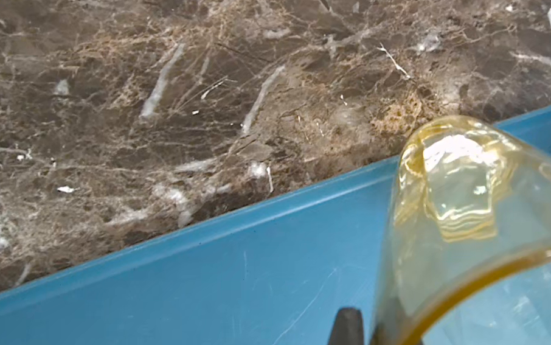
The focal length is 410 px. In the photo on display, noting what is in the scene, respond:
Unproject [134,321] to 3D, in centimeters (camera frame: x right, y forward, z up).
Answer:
(-6.5, 23.8, -6.6)

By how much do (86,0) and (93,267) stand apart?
133 millimetres

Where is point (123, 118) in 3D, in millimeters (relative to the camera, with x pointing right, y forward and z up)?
(-78, 244, 29)

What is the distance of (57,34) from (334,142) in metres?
0.160

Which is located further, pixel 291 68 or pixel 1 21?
pixel 1 21

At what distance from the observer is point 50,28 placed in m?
0.249

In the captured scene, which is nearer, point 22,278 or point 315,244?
point 315,244

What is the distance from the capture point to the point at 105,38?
24.5 cm

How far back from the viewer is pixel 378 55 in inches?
8.85

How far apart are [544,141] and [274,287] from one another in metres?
0.166

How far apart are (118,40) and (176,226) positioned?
100mm

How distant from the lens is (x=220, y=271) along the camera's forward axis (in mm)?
232

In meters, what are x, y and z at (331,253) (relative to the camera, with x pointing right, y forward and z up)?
(0.031, 0.224, -0.039)

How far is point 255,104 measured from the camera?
0.235 meters

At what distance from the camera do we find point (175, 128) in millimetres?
240

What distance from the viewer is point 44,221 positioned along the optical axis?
0.818 ft

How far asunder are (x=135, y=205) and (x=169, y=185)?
0.062 feet

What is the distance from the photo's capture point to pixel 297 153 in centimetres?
23.2

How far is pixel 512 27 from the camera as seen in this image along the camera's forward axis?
8.40 inches

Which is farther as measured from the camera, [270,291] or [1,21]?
[1,21]

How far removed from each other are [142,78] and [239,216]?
9.0 cm
